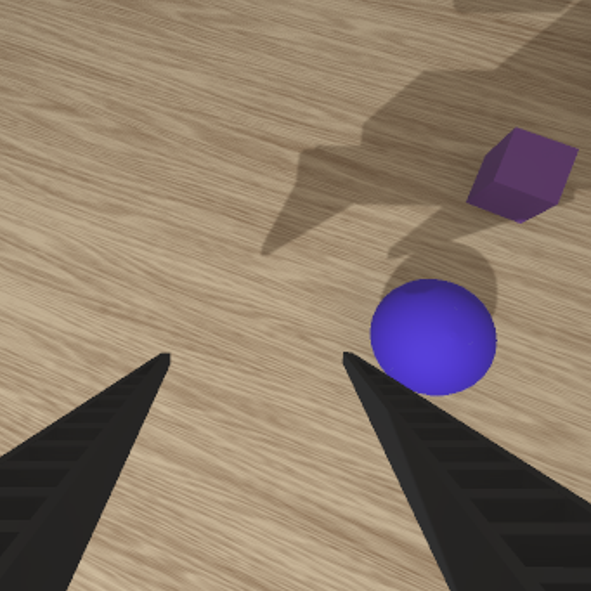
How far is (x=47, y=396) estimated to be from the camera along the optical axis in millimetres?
226

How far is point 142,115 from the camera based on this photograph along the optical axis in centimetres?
24.6

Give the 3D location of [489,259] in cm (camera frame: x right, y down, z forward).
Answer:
(10.8, -2.3, 24.2)

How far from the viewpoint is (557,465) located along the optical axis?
0.231 m

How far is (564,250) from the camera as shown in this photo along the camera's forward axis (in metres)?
0.244

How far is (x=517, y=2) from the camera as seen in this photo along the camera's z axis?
261 millimetres

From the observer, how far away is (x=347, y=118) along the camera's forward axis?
250 mm

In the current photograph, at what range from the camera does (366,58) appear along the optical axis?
0.835 feet

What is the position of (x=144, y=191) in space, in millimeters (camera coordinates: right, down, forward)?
(-98, -68, 241)

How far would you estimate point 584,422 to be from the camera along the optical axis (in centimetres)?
23.4

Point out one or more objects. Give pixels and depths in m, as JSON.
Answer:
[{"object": "cube", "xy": [522, 175], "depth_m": 0.214}, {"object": "ball", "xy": [434, 337], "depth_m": 0.180}]
